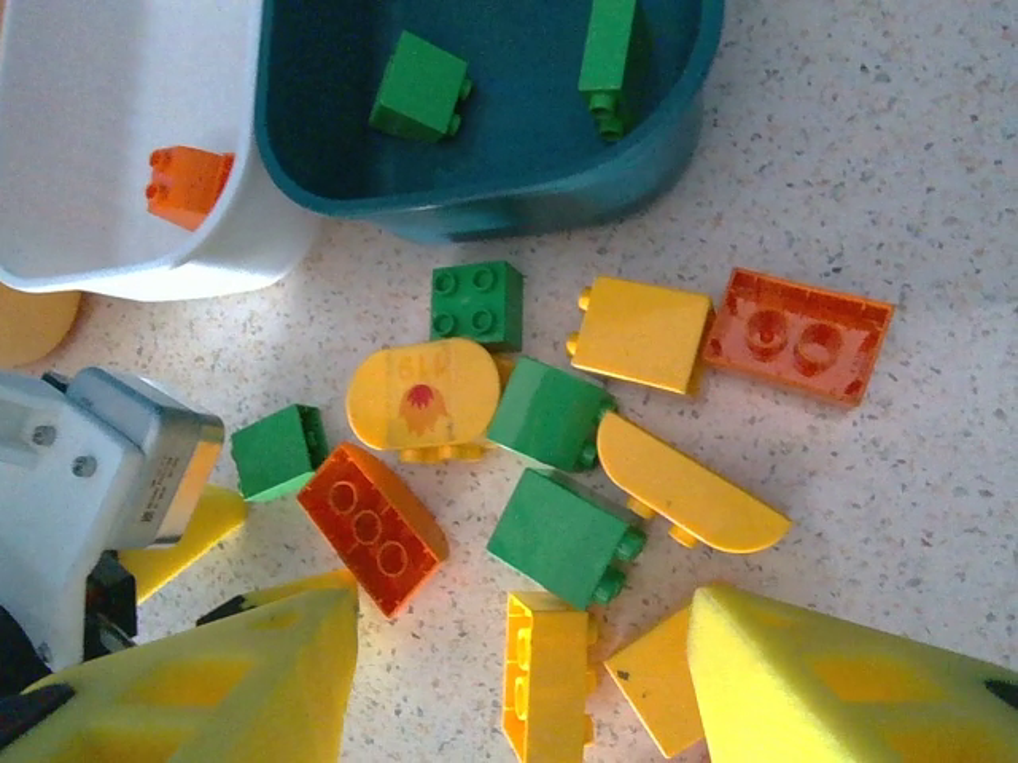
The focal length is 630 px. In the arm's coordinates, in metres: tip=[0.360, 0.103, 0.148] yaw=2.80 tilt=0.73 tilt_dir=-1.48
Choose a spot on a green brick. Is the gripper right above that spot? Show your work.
Green brick: pixel (560, 533)
Where the gripper would land: (657, 553)
Error right in the picture ≈ -0.026 m
Error up in the picture ≈ 0.009 m
Picture right, in the arm's axes = (cos(yaw), sin(yaw)) = (cos(2.80), sin(2.80)) = (-0.942, 0.335)
Picture up, in the arm's axes = (-sin(yaw), cos(yaw)) = (-0.335, -0.942)
Move = error right × picture right + error up × picture up = -0.026 × (-0.942, 0.335) + 0.009 × (-0.335, -0.942) = (0.021, -0.017) m
Target = tip + move = (0.360, 0.103) + (0.021, -0.017) = (0.381, 0.086) m
Length of the move = √(0.021² + (-0.017)²) = 0.027 m
Lined up (within 0.02 m)? 0.027 ≥ 0.02, so no
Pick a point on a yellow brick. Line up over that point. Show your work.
Yellow brick: pixel (641, 333)
Where the gripper would land: (657, 553)
Error right in the picture ≈ 0.003 m
Error up in the picture ≈ 0.071 m
Picture right, in the arm's axes = (cos(yaw), sin(yaw)) = (cos(2.80), sin(2.80)) = (-0.942, 0.335)
Picture up, in the arm's axes = (-sin(yaw), cos(yaw)) = (-0.335, -0.942)
Move = error right × picture right + error up × picture up = 0.003 × (-0.942, 0.335) + 0.071 × (-0.335, -0.942) = (-0.027, -0.066) m
Target = tip + move = (0.360, 0.103) + (-0.027, -0.066) = (0.333, 0.037) m
Length of the move = √((-0.027)² + (-0.066)²) = 0.071 m
Lined up before moving (within 0.02 m)? 0.071 ≥ 0.02, so no
